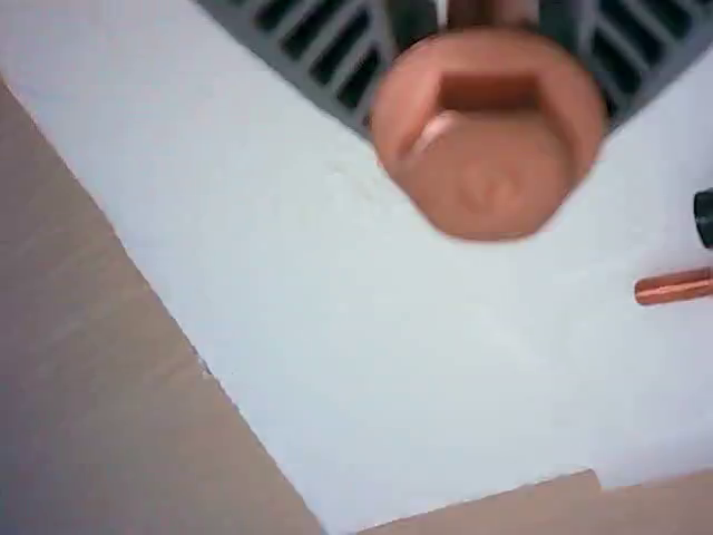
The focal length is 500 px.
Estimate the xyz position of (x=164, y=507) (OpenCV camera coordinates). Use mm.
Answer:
(-100, 125, 263)

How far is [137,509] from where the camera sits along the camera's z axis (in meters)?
0.259

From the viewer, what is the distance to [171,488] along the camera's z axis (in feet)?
0.881

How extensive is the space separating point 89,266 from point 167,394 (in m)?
0.090

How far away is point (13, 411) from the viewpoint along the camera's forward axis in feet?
0.872

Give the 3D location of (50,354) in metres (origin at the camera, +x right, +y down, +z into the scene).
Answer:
(-0.172, 0.049, 0.285)

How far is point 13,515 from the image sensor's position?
0.242 metres

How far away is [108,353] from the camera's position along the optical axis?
0.294 m

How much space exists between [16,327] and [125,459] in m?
0.100

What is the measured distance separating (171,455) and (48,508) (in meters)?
0.060

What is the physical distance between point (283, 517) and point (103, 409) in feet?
0.379

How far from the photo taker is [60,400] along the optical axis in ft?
0.901

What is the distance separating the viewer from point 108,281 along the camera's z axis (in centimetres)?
30.5

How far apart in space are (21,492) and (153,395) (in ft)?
0.246

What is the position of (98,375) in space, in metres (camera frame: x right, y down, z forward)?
(-0.146, 0.061, 0.287)

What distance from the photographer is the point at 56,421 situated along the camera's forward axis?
269 mm

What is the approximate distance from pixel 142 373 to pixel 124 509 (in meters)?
0.072

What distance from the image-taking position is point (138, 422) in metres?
0.280
